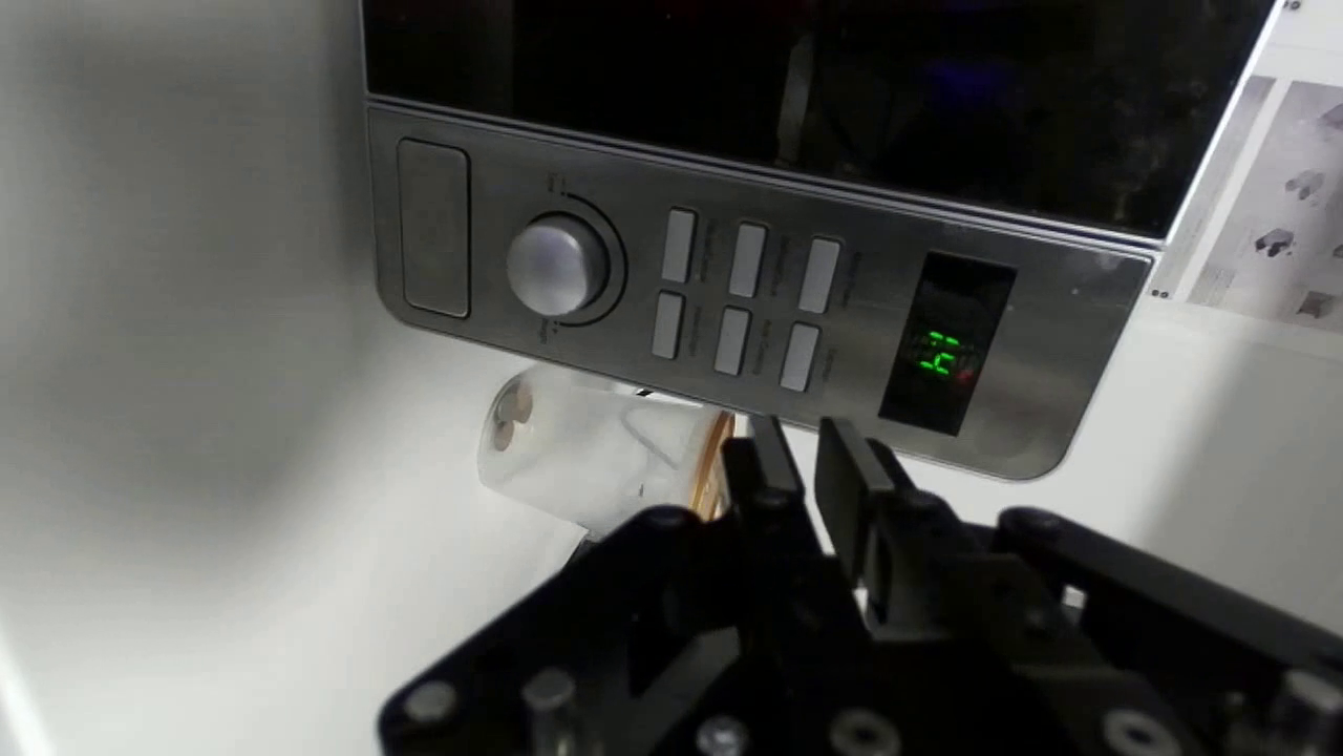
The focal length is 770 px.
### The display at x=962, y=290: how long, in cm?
5.2 cm

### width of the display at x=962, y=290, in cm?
2.4 cm

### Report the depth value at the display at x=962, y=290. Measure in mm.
211 mm

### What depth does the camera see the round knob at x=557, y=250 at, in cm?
23.8 cm

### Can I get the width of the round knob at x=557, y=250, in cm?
3.3 cm

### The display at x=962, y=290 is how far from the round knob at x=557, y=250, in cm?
11.9 cm

